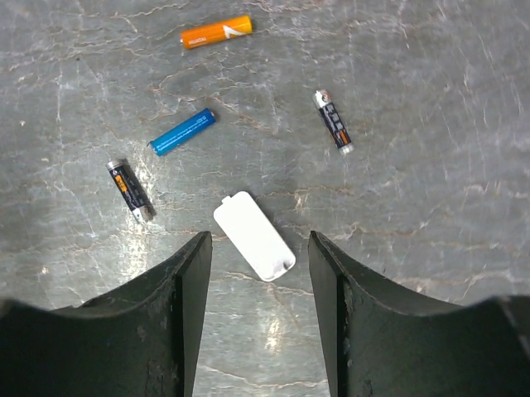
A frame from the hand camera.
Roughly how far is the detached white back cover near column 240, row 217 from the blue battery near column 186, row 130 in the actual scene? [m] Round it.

It comes to 0.06 m.

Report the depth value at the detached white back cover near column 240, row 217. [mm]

212 mm from the camera.

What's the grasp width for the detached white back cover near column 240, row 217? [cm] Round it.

3 cm wide.

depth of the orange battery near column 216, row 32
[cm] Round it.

It's 19 cm away.

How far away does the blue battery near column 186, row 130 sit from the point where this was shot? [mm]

Somewhere near 197 mm.

